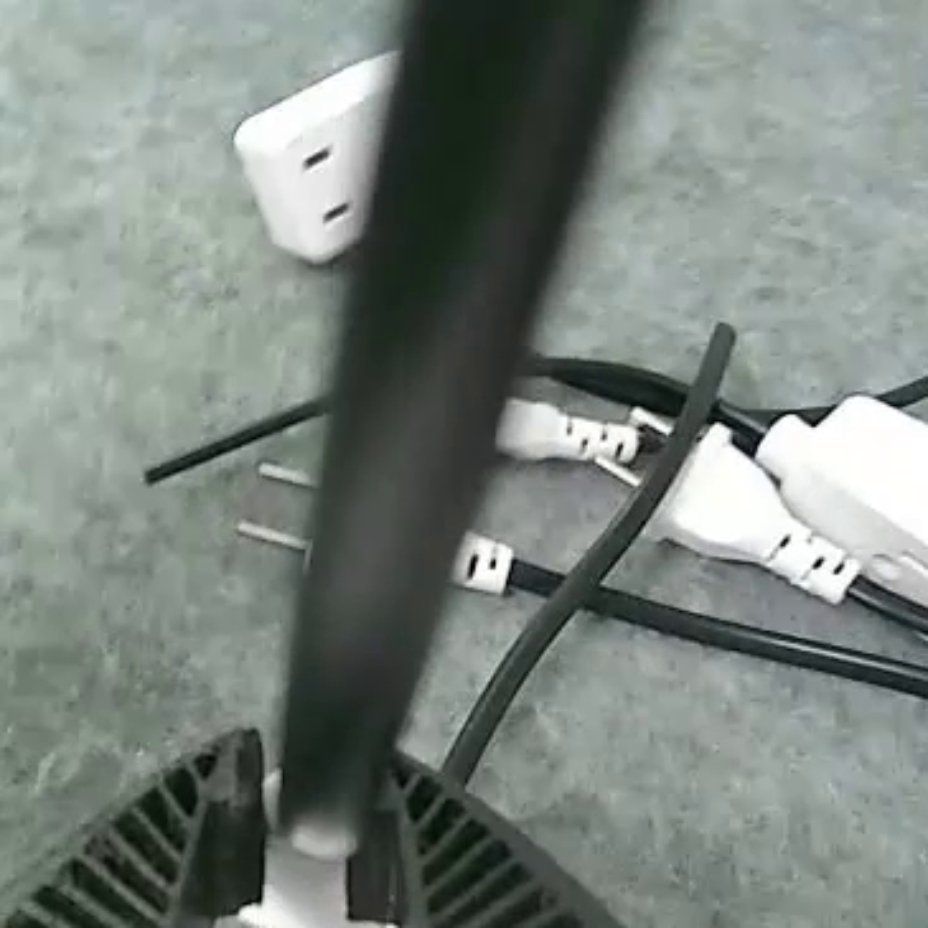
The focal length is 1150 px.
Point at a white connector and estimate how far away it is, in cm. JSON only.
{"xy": [723, 512], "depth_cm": 21.0}
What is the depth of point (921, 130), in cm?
26.3
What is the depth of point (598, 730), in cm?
21.1
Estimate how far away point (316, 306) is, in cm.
24.9
